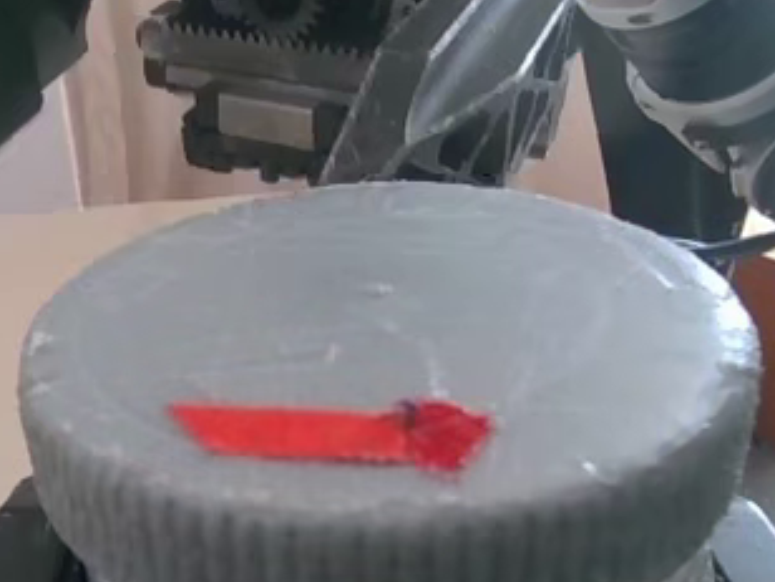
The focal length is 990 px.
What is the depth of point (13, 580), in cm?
7.1
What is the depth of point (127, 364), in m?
0.065
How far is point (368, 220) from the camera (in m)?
0.080
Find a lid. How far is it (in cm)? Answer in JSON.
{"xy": [386, 416], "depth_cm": 5.9}
